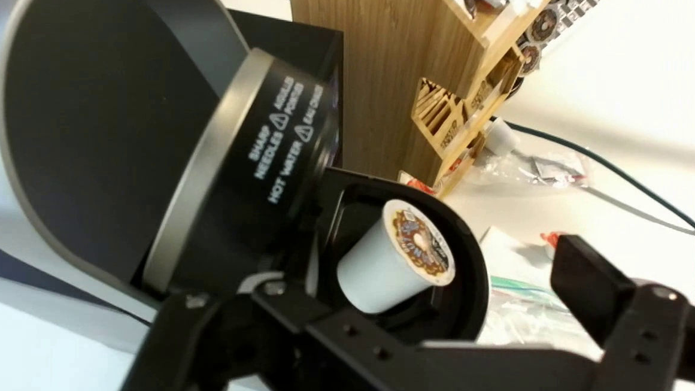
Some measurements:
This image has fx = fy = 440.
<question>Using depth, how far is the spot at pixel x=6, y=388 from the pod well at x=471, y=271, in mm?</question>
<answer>527 millimeters</answer>
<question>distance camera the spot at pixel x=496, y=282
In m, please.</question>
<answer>0.528 meters</answer>
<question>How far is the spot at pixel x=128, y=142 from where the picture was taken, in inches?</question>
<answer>9.4 inches</answer>
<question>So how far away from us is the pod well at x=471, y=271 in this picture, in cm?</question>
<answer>24.4 centimeters</answer>
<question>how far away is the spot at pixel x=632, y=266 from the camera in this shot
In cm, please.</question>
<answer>55.5 centimeters</answer>
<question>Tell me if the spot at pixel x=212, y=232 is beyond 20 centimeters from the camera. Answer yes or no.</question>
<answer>no</answer>
